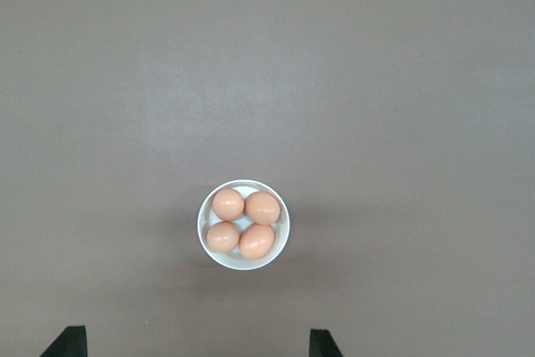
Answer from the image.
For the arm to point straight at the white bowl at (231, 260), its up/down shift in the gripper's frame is 61 mm down.
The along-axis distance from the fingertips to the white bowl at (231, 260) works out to 334 mm.
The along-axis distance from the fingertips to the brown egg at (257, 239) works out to 326 mm.
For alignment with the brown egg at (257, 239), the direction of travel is right.
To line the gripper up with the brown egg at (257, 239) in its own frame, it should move 54 mm right and 30 mm down.
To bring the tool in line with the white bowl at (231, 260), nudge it right.
